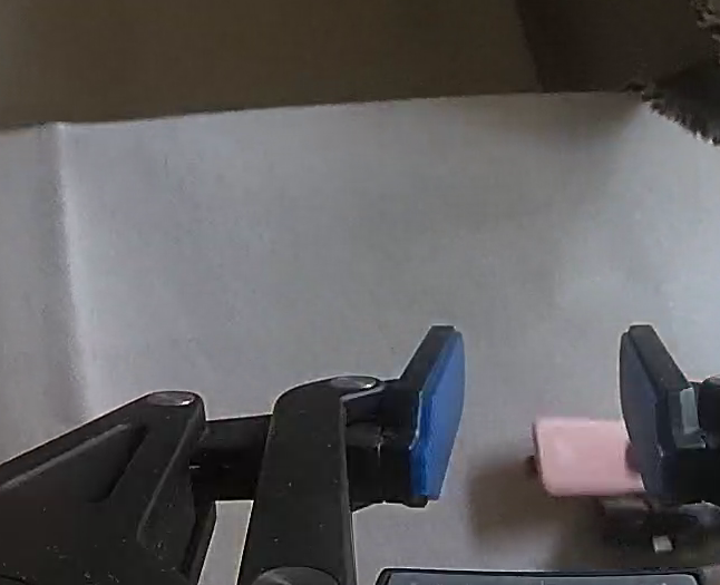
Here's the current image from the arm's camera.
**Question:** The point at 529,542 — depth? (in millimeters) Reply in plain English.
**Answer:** From where the picture was taken, the point at 529,542 is about 208 millimeters away.

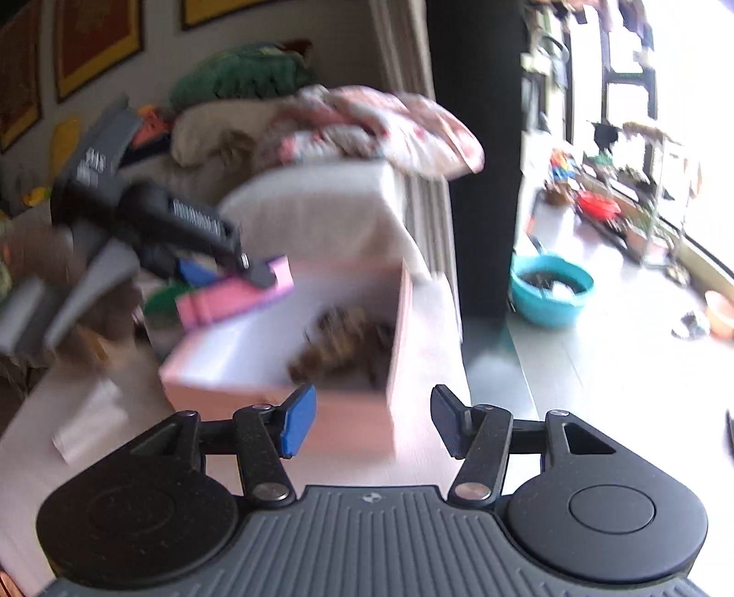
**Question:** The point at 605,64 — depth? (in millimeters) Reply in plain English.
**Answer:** From where the picture was taken, the point at 605,64 is about 1775 millimeters away.

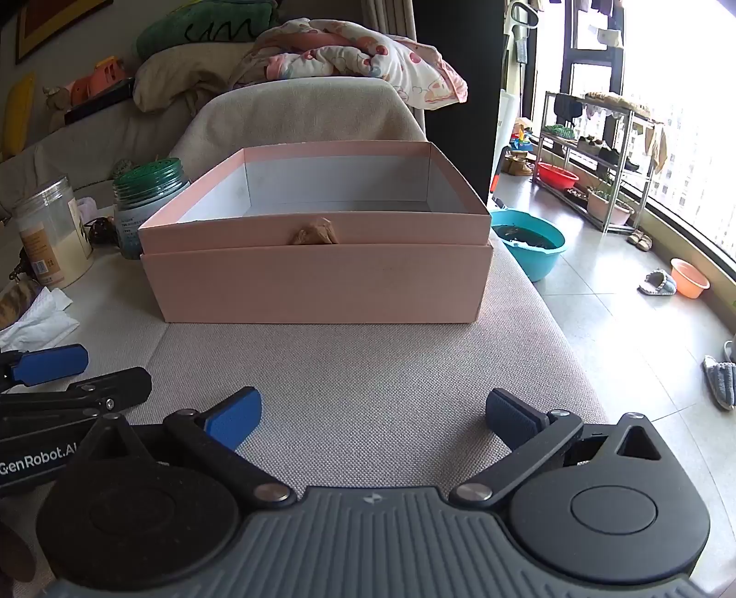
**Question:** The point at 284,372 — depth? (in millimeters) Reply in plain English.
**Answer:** From where the picture was taken, the point at 284,372 is about 170 millimeters away.

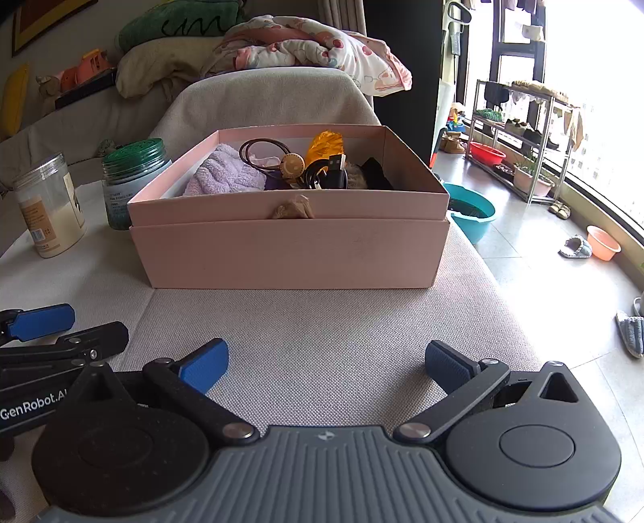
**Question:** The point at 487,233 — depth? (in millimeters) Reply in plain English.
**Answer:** From where the picture was taken, the point at 487,233 is about 1320 millimeters away.

